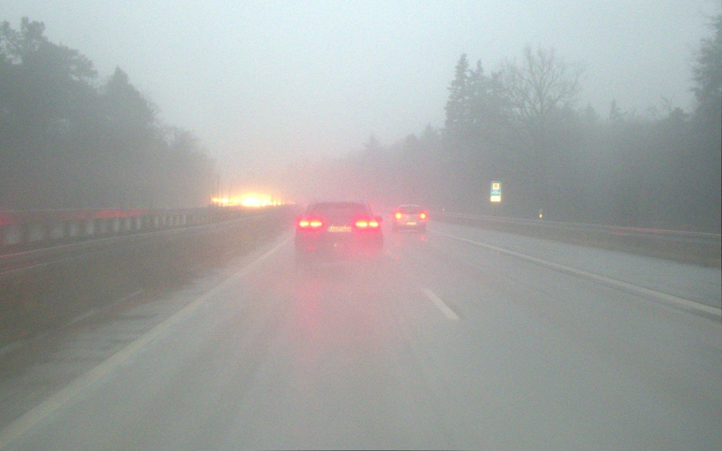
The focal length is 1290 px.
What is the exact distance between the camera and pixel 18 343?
12.4m

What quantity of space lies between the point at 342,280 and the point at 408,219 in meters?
39.1

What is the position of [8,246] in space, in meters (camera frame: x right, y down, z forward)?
(-4.54, 0.33, 16.68)

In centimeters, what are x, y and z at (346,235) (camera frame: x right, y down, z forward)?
(-25, 28, 2567)

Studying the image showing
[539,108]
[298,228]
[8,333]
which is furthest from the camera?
[539,108]

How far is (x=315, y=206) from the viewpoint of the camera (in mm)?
25700

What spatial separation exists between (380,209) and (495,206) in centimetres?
5443

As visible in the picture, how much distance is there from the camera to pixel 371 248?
25747mm

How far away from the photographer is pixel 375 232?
84.2ft

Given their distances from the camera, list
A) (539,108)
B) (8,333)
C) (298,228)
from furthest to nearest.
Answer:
(539,108), (298,228), (8,333)

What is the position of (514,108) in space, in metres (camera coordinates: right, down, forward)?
(9.60, -6.86, 79.26)

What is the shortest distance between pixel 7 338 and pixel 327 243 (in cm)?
1365

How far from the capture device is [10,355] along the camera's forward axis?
1193 cm

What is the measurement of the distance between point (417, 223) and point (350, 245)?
128ft

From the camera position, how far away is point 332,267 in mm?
25746

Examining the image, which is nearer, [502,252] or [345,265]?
[345,265]

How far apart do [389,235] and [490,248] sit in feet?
178

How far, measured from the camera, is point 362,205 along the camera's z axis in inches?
1014

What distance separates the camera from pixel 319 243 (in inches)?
1012

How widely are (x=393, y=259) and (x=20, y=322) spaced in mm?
13271

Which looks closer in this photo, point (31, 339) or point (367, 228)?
point (31, 339)

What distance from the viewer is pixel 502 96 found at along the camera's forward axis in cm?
7922

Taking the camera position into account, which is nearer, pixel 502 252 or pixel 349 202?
pixel 349 202
